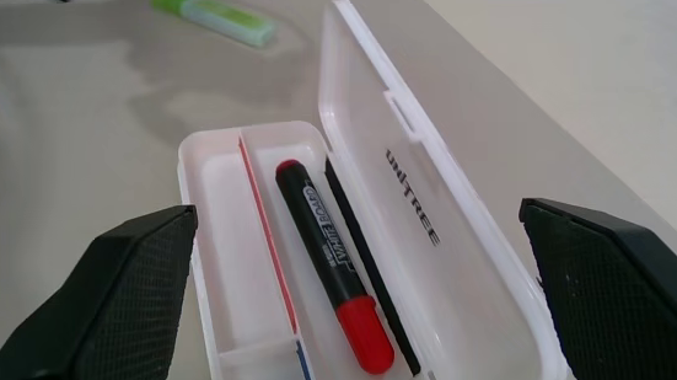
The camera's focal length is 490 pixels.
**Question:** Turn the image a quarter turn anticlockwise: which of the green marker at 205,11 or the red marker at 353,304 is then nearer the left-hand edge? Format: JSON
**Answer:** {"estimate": "the green marker"}

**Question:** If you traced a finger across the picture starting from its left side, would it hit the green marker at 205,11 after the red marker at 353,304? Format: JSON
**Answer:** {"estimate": "no"}

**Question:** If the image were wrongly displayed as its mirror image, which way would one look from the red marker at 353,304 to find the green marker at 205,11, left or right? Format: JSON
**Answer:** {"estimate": "right"}

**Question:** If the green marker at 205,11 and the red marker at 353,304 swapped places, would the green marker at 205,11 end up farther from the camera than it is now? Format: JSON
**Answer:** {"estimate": "no"}

